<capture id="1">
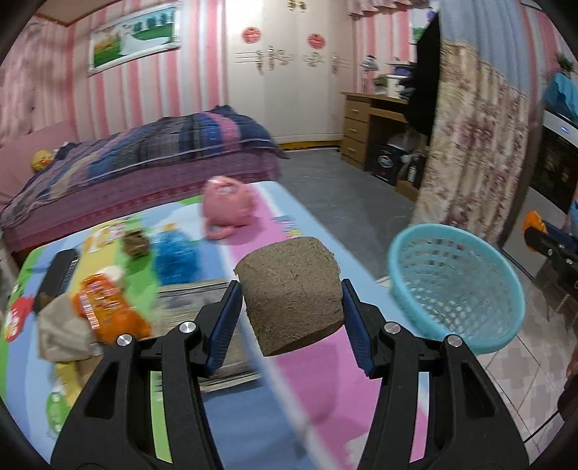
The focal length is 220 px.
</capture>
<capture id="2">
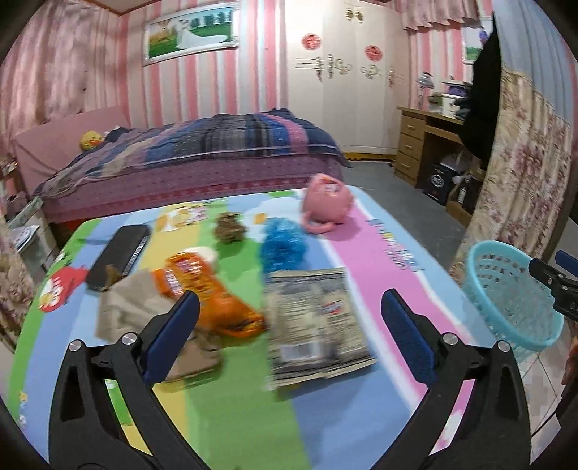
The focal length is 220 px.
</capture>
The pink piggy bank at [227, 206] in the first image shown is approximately nine centimetres in width.
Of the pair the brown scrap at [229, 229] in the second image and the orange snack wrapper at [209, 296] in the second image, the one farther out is the brown scrap.
